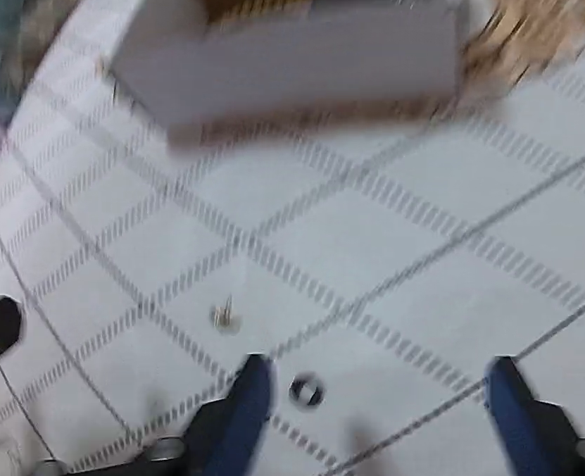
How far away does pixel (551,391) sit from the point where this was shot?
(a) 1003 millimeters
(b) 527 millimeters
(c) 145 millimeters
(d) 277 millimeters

(c) 145 millimeters

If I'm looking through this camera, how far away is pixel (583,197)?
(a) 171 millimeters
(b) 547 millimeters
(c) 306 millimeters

(a) 171 millimeters

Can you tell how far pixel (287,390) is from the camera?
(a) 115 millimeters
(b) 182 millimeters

(b) 182 millimeters

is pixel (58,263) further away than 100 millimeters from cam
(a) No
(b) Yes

(b) Yes

